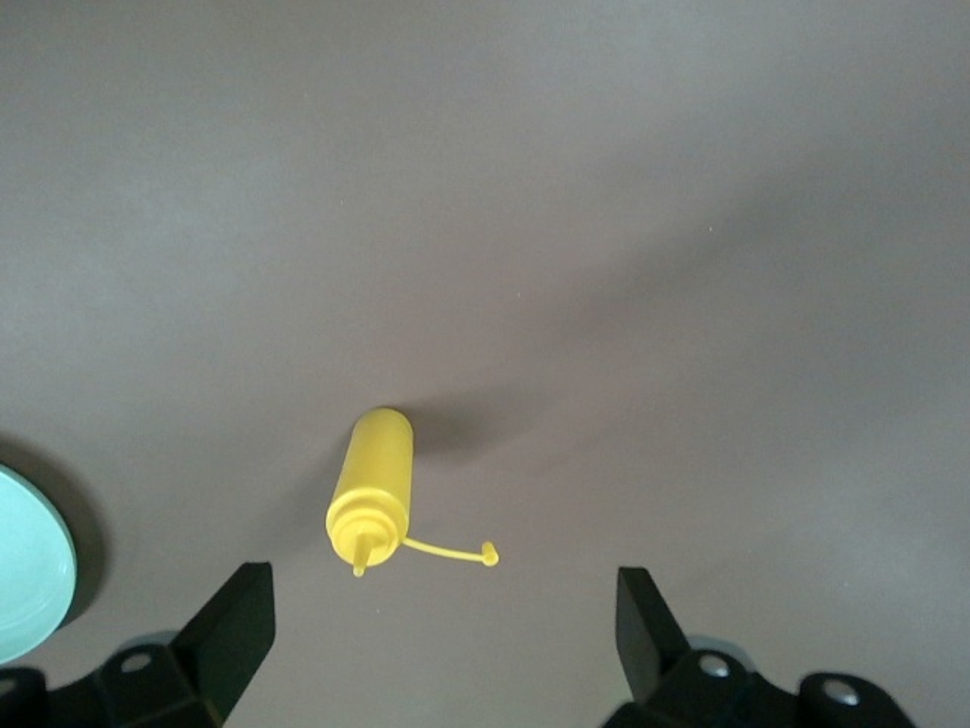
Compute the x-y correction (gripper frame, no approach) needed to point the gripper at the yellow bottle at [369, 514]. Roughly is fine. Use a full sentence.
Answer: It's 55 millimetres left and 43 millimetres down in the gripper's frame.
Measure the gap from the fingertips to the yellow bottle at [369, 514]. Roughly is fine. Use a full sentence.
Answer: The gap between the jaw tips and the yellow bottle at [369, 514] is about 177 millimetres.
